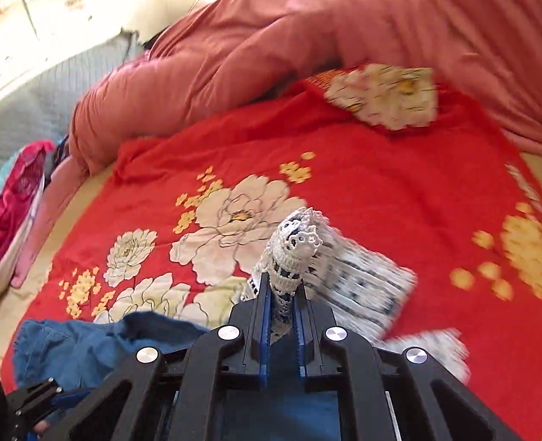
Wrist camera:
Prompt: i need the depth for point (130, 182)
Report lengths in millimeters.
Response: Around 527 millimeters

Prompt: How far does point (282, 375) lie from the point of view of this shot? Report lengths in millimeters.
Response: Around 155 millimeters

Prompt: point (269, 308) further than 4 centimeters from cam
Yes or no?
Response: Yes

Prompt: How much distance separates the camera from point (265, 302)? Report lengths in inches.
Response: Around 3.8 inches

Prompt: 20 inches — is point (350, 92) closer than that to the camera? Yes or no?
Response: Yes

